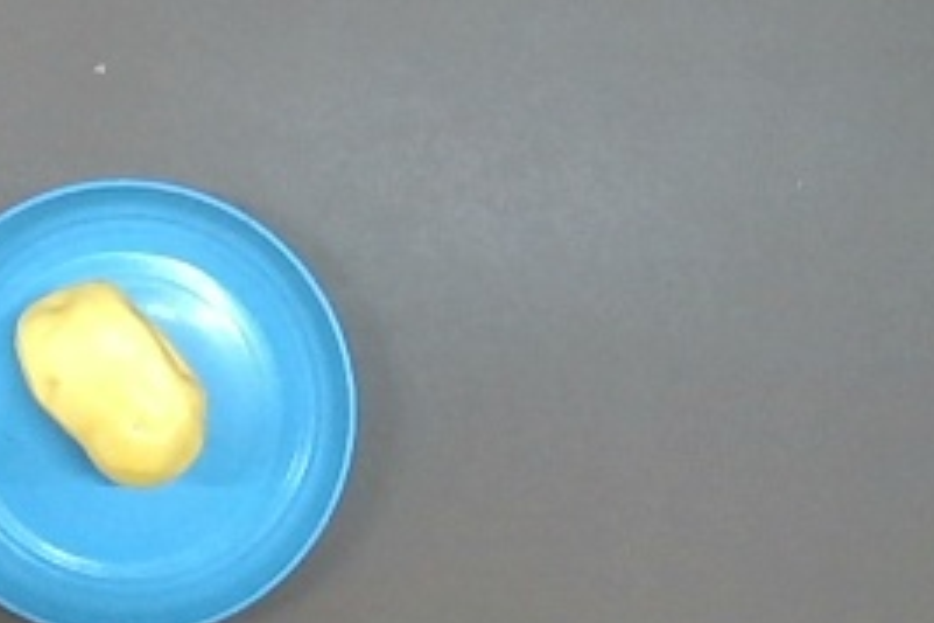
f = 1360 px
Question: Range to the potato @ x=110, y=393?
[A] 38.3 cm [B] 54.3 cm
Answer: B

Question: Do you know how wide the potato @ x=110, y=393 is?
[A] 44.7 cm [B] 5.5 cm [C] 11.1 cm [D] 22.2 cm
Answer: B

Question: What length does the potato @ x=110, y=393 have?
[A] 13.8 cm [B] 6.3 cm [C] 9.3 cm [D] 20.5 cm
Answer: C

